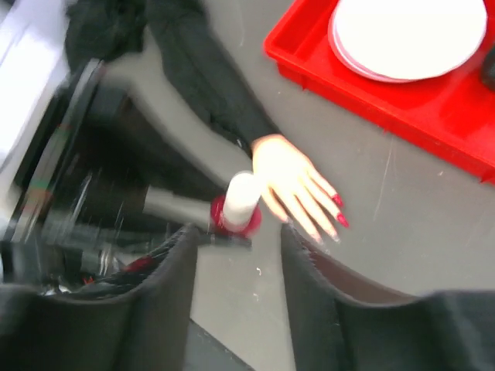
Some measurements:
forward gap from the gripper tips along the approach axis to the black sleeve at (199, 69) ... 39.4 centimeters
sideways offset of the black sleeve at (199, 69) from fingertips ... Left by 7.4 centimeters
